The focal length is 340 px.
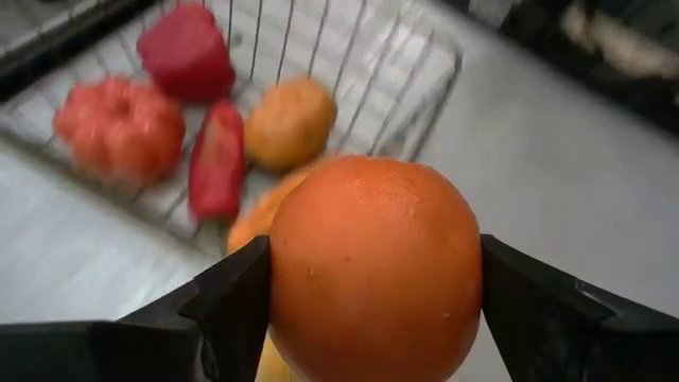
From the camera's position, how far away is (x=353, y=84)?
375 millimetres

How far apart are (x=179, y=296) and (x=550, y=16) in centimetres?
53.0

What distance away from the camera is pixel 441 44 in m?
0.44

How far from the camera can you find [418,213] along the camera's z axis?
88 mm

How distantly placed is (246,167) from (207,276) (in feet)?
0.74

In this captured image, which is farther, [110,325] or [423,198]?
[423,198]

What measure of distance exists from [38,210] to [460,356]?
0.31 metres

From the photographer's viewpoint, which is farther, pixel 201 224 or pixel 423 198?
pixel 201 224

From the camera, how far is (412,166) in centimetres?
10.2

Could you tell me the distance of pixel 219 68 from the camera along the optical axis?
28.5 centimetres

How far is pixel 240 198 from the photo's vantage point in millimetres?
270

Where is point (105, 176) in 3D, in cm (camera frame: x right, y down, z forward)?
(-19.2, -1.4, 27.5)

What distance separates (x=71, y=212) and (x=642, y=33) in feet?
2.05

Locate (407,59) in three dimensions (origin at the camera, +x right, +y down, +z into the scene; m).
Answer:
(0.078, -0.161, 0.410)

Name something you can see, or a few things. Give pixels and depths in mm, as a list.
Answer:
- orange round fruit (371, 266): 83 mm

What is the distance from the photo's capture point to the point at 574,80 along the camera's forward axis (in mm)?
465

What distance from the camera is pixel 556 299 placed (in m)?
0.07

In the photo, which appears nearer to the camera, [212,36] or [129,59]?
[212,36]
